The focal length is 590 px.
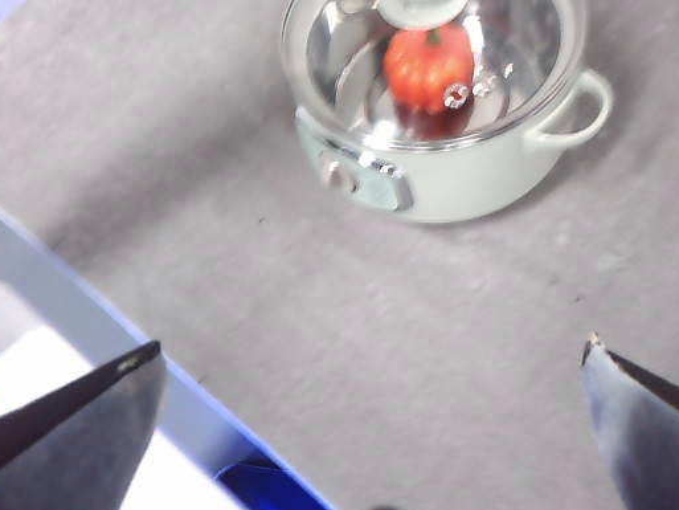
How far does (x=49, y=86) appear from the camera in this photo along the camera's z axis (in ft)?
2.32

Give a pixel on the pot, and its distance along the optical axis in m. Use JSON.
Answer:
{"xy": [471, 176], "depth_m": 0.452}

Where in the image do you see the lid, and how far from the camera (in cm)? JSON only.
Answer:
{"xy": [506, 7], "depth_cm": 51.9}

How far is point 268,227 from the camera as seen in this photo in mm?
577

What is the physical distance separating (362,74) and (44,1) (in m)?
0.46

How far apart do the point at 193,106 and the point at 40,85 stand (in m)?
0.20

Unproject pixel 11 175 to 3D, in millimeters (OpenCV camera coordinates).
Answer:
(-350, -85, 662)

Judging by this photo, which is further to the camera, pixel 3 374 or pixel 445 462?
pixel 3 374

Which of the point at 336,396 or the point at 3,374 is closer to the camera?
the point at 336,396

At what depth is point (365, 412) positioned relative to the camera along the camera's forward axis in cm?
48.7

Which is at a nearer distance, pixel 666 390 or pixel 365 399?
pixel 666 390

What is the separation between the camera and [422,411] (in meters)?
0.48

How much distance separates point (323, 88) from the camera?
0.53 metres

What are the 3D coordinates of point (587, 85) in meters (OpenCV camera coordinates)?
(0.186, -0.128, 0.438)

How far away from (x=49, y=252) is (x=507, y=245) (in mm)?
444

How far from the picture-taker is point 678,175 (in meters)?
0.52

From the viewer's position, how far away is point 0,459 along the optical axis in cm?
8.4

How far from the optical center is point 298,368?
51.4 centimetres

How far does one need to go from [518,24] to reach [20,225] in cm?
52.7

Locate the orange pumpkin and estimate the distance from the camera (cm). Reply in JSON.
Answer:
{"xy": [429, 70], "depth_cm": 48.7}
